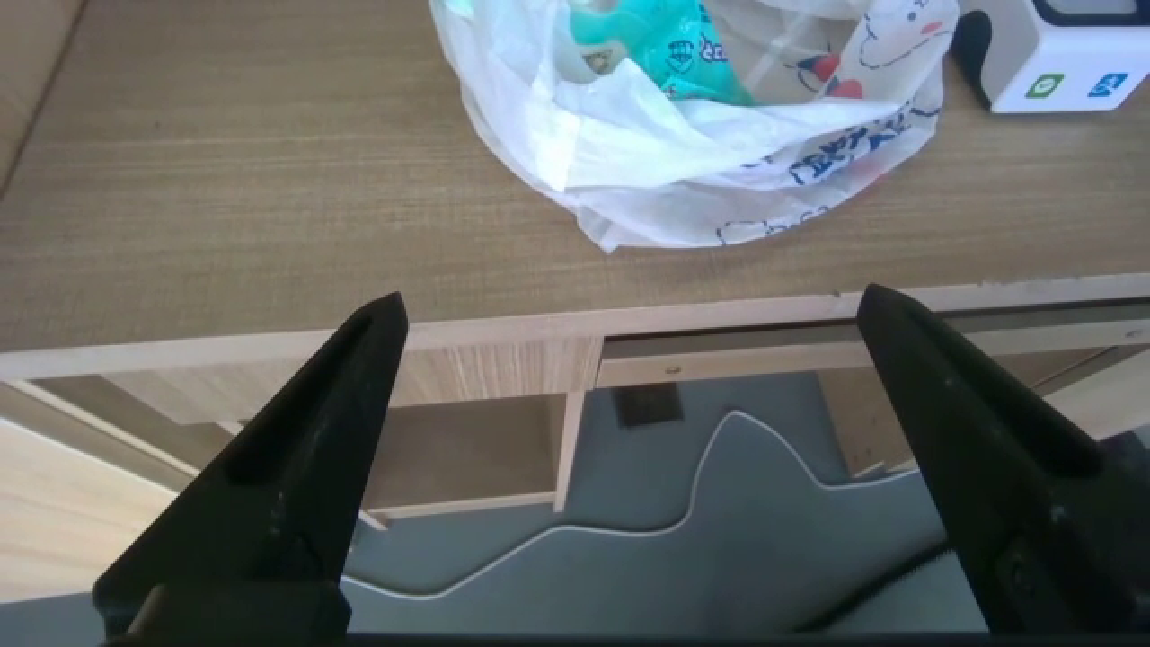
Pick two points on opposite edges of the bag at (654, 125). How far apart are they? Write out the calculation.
Real span: about 27.2 cm
Endpoints: (475, 125), (935, 125)
Apparent span = 935 - 475 = 460 px
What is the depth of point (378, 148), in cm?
33.3
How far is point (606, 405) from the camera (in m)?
1.01
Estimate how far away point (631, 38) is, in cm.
29.6
